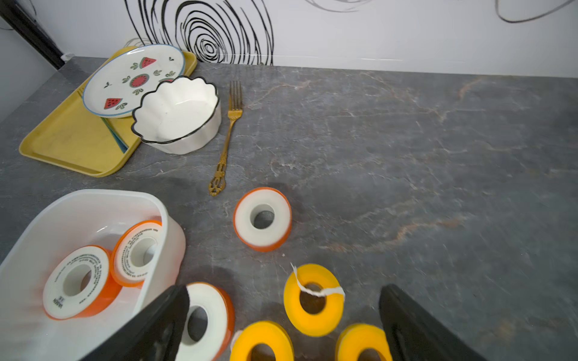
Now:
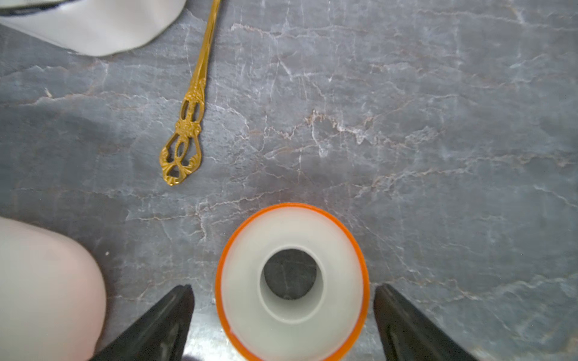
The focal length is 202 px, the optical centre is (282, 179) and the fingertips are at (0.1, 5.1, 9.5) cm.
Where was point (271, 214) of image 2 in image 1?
[252, 193]
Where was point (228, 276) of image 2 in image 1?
[237, 218]
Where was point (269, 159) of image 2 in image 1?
[254, 181]
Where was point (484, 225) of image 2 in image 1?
[349, 191]
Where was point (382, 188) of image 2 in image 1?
[302, 184]
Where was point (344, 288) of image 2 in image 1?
[283, 215]
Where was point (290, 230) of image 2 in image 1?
[261, 197]
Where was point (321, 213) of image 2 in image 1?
[273, 190]
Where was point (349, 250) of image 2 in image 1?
[283, 201]
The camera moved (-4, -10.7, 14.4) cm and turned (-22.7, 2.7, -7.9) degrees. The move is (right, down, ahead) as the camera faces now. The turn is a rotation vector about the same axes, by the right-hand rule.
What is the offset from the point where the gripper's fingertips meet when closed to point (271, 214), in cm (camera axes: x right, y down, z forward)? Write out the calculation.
Same point in image 1: (252, 193)
Lens distortion: small
Corrected for the turn = (252, 193) rotated by (22.7, -2.7, 7.9) degrees = (244, 105)
Shift in y = 105 - 214 = -109 px
Pixels from centre = 105 - 179 = -74 px
Depth = (focal length * move down - pixels from centre * move ahead) / shift = (202 * (-10.7) - (-74) * 14.4) / (-109) = (-2161.4 - (-1065.6)) / (-109) = -1095.8 / (-109) = 10.1 cm
Right of the camera = (x - centre x) * depth / focal length = (271 - 282) * 10.1 / 202 = -0.5 cm
Down from the camera = (y - centre y) * depth / focal length = (214 - 179) * 10.1 / 202 = 1.8 cm
From the fingertips = (right, down, depth) - fingertips = (-0.5, 1.8, 10.1) - (0.1, 5.1, 9.5) = (-0.6, -3.3, 0.6) cm
If I closed now, would that point be between the fingertips? no
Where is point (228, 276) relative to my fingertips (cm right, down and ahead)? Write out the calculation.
Same point in image 1: (237, 218)
Lens distortion: small
Corrected for the turn = (237, 218) rotated by (22.7, -2.7, 7.9) degrees = (227, 130)
Shift in y = 130 - 276 = -146 px
Pixels from centre = 130 - 179 = -49 px
Depth = (focal length * move down - pixels from centre * move ahead) / shift = (202 * (-10.7) - (-49) * 14.4) / (-146) = (-2161.4 - (-705.6)) / (-146) = -1455.8 / (-146) = 10.0 cm
Right of the camera: about -2.7 cm
Down from the camera: about 4.4 cm
From the fingertips = (right, down, depth) - fingertips = (-2.7, 4.4, 10.0) - (0.1, 5.1, 9.5) = (-2.8, -0.7, 0.5) cm
If I closed now, would that point be between the fingertips? maybe
